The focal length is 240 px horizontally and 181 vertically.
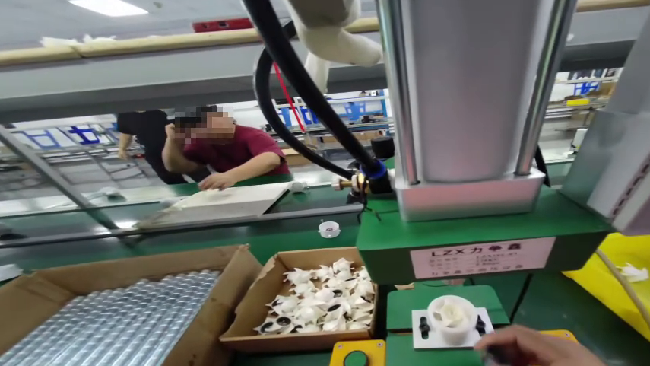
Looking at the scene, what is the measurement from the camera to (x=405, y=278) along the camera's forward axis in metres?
0.114

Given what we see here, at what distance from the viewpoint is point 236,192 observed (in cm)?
111.2

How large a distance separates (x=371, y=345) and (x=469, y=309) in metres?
0.143

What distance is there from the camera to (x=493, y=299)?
264 mm

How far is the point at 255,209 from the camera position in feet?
3.076

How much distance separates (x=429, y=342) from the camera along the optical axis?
23.1 cm

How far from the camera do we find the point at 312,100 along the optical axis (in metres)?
0.104

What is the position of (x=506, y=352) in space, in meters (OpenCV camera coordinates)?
(0.150, 0.196, 0.147)

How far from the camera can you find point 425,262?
0.106 m

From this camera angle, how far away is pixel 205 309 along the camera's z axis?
34.9cm

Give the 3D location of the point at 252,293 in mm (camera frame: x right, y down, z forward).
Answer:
(-119, 244, 415)

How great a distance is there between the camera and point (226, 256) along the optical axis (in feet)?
1.737

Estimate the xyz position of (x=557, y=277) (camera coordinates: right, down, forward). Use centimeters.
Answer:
(40.1, 21.7, 30.2)

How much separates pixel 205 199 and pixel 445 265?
1.103 m
